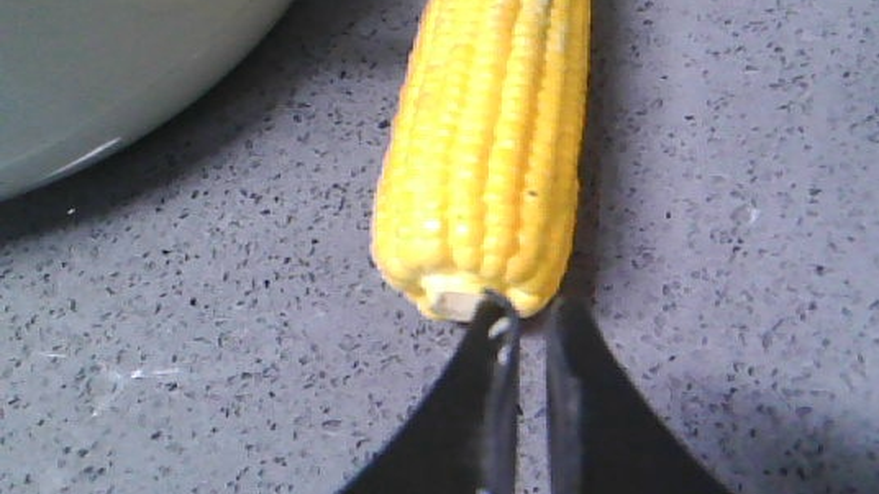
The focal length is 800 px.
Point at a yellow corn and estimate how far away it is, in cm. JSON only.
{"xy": [476, 194], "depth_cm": 17.8}
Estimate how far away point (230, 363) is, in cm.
21.4
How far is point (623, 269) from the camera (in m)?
0.21
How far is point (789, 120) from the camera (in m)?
0.23
